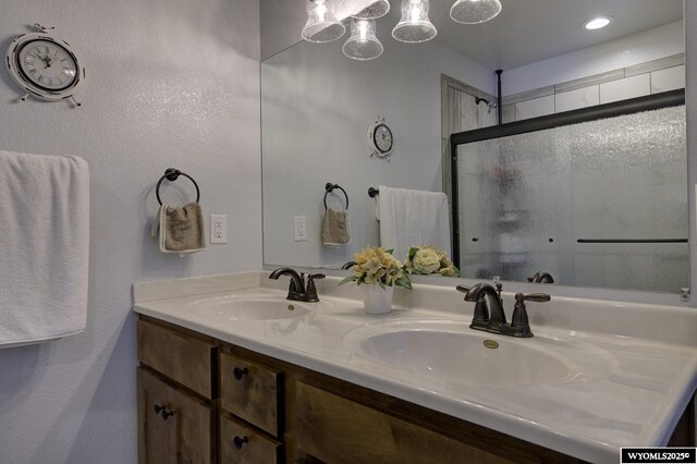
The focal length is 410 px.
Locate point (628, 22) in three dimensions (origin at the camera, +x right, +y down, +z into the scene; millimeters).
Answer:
(641, -480, 935)

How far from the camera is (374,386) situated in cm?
68

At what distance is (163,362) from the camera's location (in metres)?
1.27

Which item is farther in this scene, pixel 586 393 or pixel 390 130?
pixel 390 130

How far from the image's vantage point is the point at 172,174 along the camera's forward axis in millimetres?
1503

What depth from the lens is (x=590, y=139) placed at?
3.23ft

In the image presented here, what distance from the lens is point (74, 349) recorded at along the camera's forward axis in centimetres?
131

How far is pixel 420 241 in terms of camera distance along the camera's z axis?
1.31 m

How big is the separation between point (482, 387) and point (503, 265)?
0.58m

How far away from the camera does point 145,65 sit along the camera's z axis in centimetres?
146

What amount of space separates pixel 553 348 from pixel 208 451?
89 cm

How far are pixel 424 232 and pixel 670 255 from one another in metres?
0.61

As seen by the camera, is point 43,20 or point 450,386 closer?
point 450,386

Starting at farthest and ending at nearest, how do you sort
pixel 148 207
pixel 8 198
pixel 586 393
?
1. pixel 148 207
2. pixel 8 198
3. pixel 586 393

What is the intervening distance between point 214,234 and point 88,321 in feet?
1.71

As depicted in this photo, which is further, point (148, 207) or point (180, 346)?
point (148, 207)

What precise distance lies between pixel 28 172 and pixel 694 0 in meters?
1.69

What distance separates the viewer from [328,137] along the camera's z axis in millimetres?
1661

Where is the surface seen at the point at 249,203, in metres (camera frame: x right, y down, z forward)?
(-0.43, -0.13, 1.78)

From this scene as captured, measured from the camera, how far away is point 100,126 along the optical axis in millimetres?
1355

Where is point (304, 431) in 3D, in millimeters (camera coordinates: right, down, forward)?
(-88, 397, 812)

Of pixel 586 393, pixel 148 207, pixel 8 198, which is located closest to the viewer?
pixel 586 393

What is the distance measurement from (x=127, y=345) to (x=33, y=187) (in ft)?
1.96
